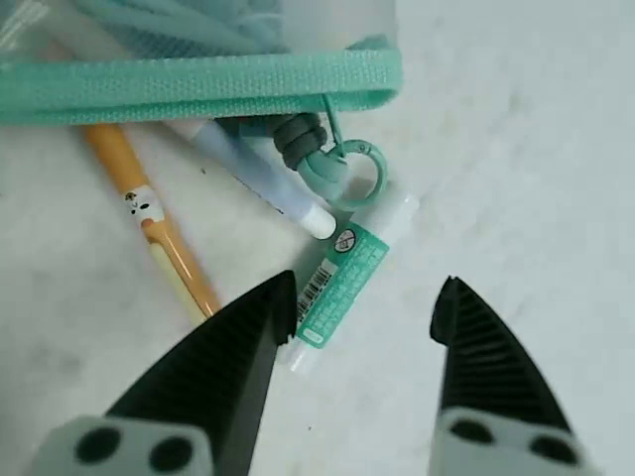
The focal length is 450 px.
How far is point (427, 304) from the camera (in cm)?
19.4
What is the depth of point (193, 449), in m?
0.072
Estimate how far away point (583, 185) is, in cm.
20.8
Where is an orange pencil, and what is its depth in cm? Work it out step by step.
Pixel: (106, 138)
Endpoints: (140, 226), (166, 211)
Size in pixels = √((166 − 140)² + (226 − 211)²) = 30 px
Real size ≈ 1.0 cm
Distance = focal length × real size / size in pixels = 450 × 1.0 / 30 = 15.0 cm
